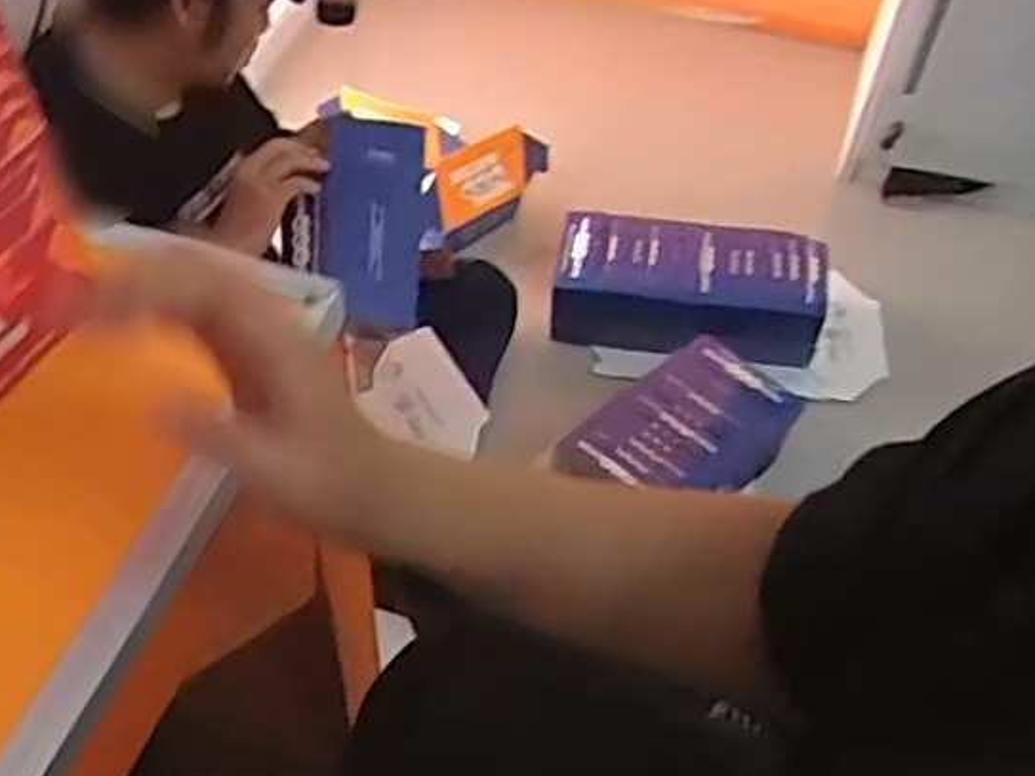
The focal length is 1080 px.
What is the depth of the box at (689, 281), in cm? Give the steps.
Endpoints: (554, 275), (827, 303)
Real size ≈ 41.5 cm
Size in pixels = √((827 - 554)² + (303 - 275)²) = 274 px
Depth = focal length × real size / size in pixels = 1080 × 41.5 / 274 = 163.6 cm
